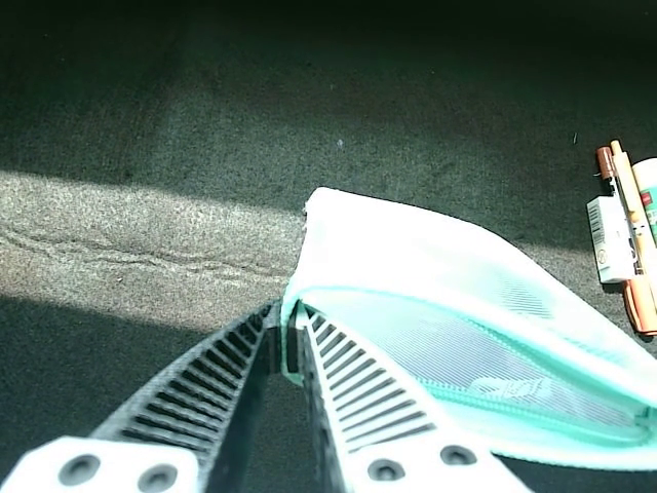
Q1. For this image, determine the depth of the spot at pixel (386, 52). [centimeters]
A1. Close to 33.6 cm.

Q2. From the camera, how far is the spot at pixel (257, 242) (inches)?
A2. The depth is 11.7 in.

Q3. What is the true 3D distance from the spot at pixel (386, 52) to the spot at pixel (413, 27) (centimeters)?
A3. ~3.0 cm

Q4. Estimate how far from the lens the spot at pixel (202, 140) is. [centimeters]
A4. About 31.4 cm from the camera.

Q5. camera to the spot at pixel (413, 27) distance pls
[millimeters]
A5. The depth is 343 mm.

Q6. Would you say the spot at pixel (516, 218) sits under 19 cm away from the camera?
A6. no

